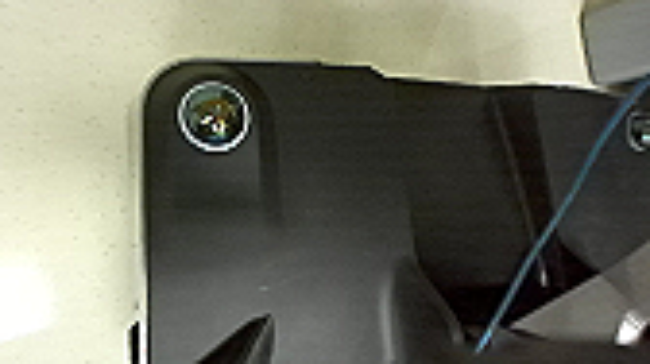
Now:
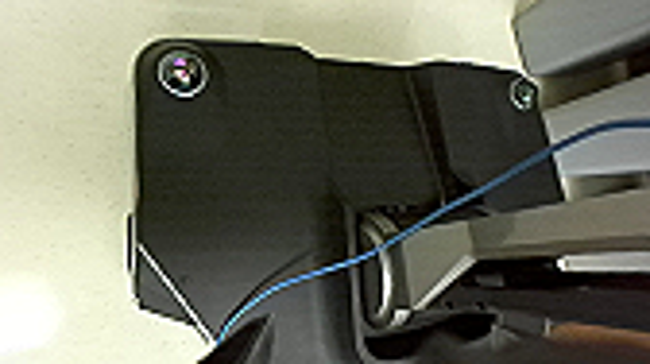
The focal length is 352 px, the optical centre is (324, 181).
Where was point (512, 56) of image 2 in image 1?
[579, 60]
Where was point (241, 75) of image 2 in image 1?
[296, 114]
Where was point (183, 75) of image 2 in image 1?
[215, 120]
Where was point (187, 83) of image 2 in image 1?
[220, 131]
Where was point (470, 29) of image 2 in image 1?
[532, 25]
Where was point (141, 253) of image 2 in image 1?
out of view
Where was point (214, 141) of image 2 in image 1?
[259, 215]
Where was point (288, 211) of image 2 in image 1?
[361, 317]
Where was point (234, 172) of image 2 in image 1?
[286, 261]
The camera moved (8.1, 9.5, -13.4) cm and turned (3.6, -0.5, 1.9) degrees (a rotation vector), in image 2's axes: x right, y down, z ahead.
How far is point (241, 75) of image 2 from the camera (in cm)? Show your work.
In image 1: (296, 114)
Lens distortion: small
With the camera's turn undone = (296, 114) rotated by (-3.6, 0.5, -1.9) degrees = (298, 138)
Shift in y = 138 − 75 = 63 px
Pixels from centre = 138 − 181 = -43 px
Depth = (focal length × move down − pixels from centre × move ahead) ÷ shift = (352 × 9.5 − (-43) × (-13.4)) ÷ 63 = (3344 − 576.2) ÷ 63 = 2767.8 ÷ 63 = 43.9 cm
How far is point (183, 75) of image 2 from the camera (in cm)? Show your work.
In image 1: (215, 120)
Lens distortion: small
With the camera's turn undone = (215, 120) rotated by (-3.6, 0.5, -1.9) degrees = (218, 146)
Shift in y = 146 − 75 = 71 px
Pixels from centre = 146 − 181 = -35 px
Depth = (focal length × move down − pixels from centre × move ahead) ÷ shift = (352 × 9.5 − (-35) × (-13.4)) ÷ 71 = (3344 − 469) ÷ 71 = 2875 ÷ 71 = 40.5 cm
